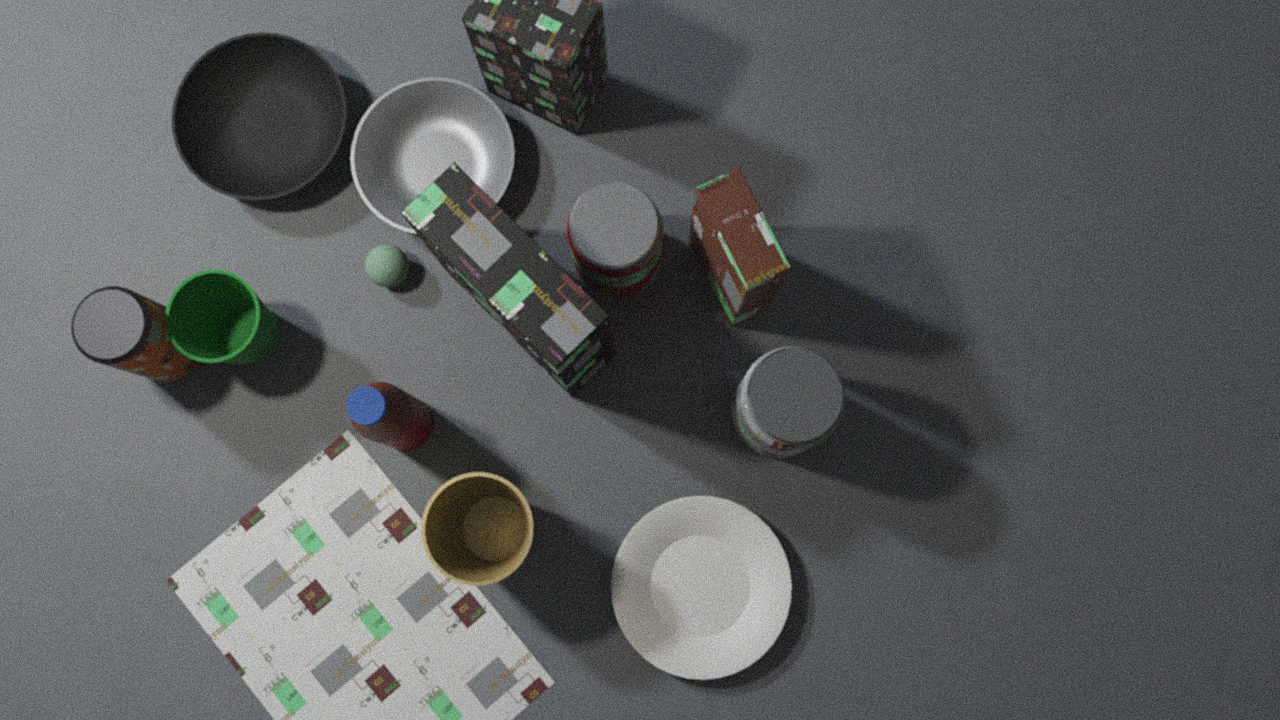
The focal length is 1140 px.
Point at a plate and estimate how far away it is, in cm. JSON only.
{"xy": [701, 587], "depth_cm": 102.3}
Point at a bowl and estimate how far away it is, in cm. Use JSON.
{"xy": [428, 143], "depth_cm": 108.5}
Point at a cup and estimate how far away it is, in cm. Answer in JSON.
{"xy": [477, 529], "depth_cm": 103.1}
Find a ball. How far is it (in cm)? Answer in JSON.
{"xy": [387, 265], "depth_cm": 103.2}
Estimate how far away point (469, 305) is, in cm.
106.6
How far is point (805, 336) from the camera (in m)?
1.060
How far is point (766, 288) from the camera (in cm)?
93.7
